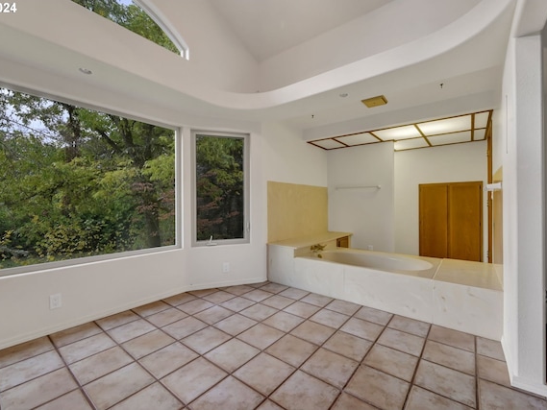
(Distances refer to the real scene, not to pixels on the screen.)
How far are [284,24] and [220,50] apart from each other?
91cm

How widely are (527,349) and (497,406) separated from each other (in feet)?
1.28

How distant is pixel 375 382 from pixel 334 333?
65cm

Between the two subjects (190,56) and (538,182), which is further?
(190,56)

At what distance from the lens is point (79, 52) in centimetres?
201

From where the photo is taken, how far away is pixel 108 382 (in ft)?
5.74

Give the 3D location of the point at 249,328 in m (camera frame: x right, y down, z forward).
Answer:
(-0.22, 1.15, 2.43)

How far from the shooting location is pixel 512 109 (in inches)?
63.5

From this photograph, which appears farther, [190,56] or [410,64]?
[190,56]

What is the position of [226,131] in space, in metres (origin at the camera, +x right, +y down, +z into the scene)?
(-0.64, -1.02, 3.64)

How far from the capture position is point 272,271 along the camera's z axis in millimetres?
3810

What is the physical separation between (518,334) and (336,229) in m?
3.63

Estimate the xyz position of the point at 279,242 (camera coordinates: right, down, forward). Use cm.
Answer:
(10, 57, 398)

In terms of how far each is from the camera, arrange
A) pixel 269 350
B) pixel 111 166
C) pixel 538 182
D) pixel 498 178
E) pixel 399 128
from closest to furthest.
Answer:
pixel 538 182
pixel 269 350
pixel 498 178
pixel 111 166
pixel 399 128

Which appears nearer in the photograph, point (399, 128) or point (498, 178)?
point (498, 178)

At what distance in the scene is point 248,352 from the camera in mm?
2045

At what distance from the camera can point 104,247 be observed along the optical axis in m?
2.86

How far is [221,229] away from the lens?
3.69 meters

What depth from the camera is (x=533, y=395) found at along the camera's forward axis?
5.00 feet

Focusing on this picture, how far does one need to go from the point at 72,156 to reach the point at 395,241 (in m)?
5.62

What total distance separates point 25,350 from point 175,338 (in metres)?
1.14

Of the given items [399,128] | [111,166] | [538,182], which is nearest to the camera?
[538,182]

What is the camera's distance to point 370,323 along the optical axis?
98.6 inches
